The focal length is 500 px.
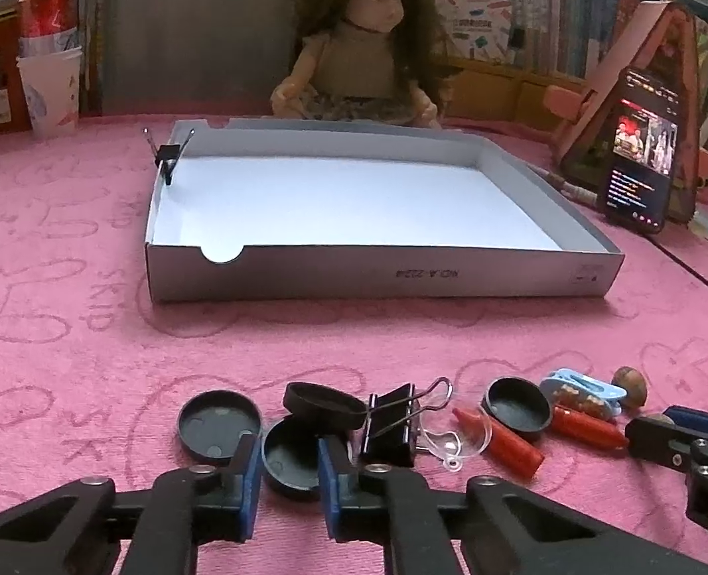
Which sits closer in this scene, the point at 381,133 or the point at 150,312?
the point at 150,312

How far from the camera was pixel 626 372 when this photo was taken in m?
0.24

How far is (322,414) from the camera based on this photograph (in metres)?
0.18

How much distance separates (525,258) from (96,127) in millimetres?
470

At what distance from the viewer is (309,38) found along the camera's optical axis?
1.660 feet

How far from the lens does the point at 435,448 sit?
196mm

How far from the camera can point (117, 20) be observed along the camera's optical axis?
1.587 ft

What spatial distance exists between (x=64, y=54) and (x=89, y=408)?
432mm

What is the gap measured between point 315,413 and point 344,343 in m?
0.07

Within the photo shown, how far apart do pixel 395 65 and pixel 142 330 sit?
16.99 inches

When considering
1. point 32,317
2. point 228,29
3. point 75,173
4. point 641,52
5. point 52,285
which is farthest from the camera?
point 228,29

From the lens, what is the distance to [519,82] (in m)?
0.64

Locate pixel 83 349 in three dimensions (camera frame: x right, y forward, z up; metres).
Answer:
(-0.130, 0.212, -0.028)

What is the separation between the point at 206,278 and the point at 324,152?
24.8cm

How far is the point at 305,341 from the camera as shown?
241mm

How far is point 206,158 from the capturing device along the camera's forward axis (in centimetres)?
41.8

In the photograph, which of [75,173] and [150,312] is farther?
[75,173]

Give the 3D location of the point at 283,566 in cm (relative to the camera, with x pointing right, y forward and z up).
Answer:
(-2.2, 14.7, -9.4)

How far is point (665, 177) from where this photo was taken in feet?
1.43

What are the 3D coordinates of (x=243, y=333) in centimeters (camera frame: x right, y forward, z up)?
(-5.4, 23.9, -2.3)

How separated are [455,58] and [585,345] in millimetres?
478

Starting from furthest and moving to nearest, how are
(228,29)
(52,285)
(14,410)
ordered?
(228,29) → (52,285) → (14,410)

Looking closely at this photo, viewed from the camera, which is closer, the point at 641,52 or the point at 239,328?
the point at 239,328
